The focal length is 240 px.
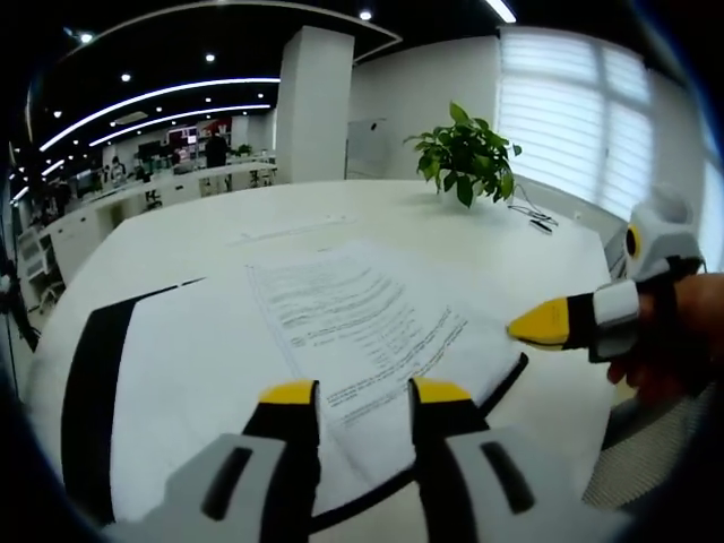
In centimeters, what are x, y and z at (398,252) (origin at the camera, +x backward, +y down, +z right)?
(-38.9, -3.0, 5.6)

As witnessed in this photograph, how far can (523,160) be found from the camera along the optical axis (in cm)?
170.5

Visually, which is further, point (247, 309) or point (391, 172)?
point (391, 172)

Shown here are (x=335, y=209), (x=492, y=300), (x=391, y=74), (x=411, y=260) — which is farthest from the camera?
(x=391, y=74)

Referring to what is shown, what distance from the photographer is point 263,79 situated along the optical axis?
328.3cm

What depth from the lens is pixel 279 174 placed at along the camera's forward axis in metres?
2.691

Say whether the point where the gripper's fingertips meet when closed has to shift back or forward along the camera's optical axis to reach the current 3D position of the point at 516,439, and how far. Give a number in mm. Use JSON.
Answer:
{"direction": "back", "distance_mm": 68}

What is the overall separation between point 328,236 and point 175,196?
2.023 m

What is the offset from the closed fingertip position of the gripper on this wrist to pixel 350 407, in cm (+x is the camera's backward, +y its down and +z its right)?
(-2.9, 3.6, -1.4)

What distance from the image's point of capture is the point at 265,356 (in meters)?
0.177

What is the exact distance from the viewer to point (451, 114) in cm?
70.2

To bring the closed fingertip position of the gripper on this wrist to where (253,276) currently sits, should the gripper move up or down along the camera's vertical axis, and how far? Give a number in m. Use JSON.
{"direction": "up", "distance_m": 0.051}

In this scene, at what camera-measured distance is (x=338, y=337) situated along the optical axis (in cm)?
20.5

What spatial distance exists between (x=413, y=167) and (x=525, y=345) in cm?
291.9

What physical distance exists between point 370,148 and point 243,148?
320.3cm

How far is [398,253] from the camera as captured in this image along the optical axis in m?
0.386

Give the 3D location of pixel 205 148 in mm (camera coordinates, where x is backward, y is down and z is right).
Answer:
(-3041, -2119, -2765)

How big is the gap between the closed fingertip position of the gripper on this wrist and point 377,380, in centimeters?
5.6

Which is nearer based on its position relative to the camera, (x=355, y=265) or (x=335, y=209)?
(x=355, y=265)

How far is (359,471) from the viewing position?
10.4 cm

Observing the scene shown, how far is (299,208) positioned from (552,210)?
85.04 inches

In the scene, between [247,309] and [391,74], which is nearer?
[247,309]

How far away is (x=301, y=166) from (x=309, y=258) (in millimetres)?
2550

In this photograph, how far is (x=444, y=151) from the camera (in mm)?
678

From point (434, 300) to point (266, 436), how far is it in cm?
23.2

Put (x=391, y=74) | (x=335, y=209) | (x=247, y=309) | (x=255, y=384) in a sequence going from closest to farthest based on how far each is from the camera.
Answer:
(x=255, y=384) → (x=247, y=309) → (x=335, y=209) → (x=391, y=74)

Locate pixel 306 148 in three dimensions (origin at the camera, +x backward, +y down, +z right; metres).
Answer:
(-2.426, -1.404, -0.675)
